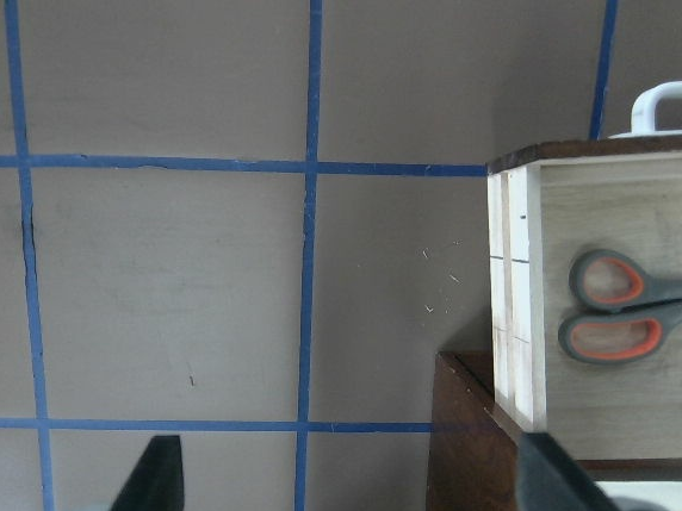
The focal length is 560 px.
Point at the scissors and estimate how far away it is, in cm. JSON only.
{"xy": [640, 304], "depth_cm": 37.6}
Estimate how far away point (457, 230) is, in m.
0.482
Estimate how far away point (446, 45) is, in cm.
44.6
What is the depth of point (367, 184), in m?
0.470
